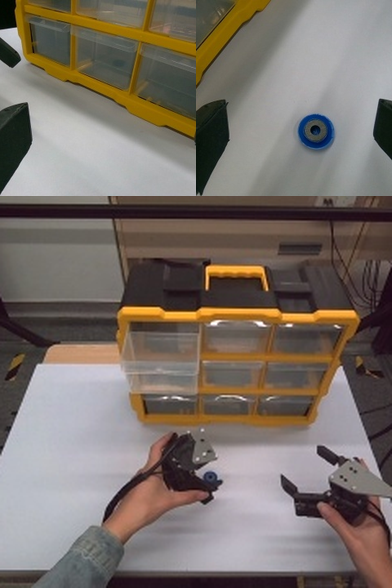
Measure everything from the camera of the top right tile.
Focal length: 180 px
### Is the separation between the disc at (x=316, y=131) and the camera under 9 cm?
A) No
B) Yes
A

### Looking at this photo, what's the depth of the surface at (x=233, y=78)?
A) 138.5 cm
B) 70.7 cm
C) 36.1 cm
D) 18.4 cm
D

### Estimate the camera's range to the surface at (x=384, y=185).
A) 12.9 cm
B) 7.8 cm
A

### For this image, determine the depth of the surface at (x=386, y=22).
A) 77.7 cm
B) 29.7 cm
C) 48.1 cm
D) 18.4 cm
D

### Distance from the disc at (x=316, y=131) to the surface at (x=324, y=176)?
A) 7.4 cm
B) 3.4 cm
B

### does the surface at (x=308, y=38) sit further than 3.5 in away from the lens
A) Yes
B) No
A

